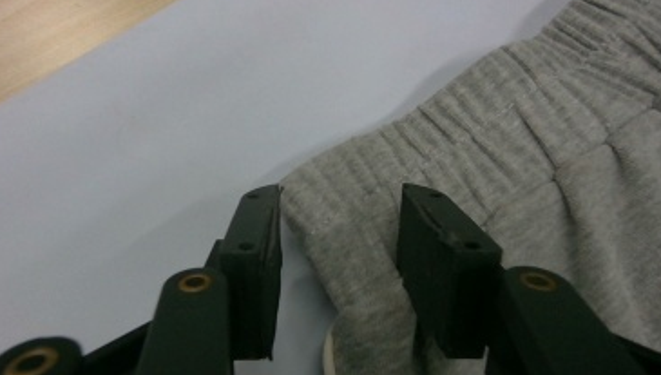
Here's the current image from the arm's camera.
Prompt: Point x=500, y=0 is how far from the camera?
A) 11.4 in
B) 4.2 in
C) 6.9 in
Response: C) 6.9 in

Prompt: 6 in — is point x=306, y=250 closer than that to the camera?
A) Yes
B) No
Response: A) Yes

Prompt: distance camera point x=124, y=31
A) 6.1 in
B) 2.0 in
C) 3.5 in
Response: A) 6.1 in

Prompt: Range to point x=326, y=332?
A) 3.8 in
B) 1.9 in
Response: A) 3.8 in

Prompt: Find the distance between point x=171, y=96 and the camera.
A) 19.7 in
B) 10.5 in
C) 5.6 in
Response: C) 5.6 in

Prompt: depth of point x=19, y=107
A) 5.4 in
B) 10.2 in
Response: A) 5.4 in

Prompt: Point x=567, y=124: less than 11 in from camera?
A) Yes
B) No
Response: A) Yes

